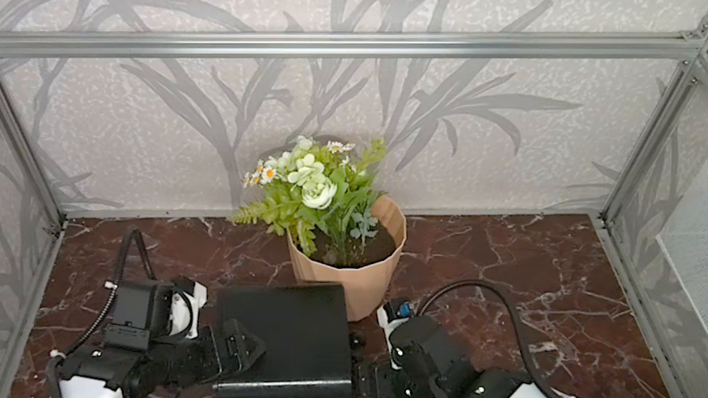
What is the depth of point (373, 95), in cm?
106.6
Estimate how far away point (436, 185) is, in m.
1.226
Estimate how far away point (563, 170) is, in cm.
120.6
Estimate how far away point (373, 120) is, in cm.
110.5
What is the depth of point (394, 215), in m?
1.008
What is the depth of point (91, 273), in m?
1.140
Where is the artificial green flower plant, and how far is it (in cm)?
(325, 195), 83.7 cm
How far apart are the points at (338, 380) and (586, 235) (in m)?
0.719
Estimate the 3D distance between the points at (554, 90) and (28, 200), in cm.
103.7
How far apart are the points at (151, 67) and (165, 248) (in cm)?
35.1
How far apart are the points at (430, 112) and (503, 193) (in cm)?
27.6
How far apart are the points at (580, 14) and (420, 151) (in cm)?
35.5
